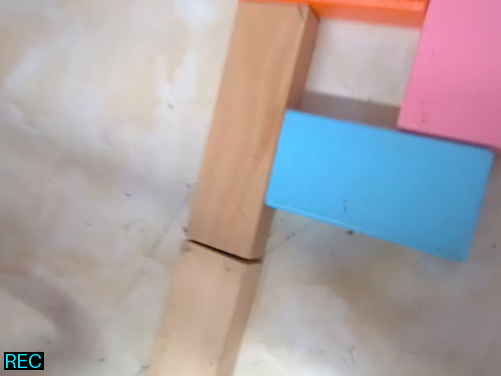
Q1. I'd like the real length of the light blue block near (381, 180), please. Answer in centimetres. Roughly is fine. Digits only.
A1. 6

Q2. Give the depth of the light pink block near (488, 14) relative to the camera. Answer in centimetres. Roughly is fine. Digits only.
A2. 12

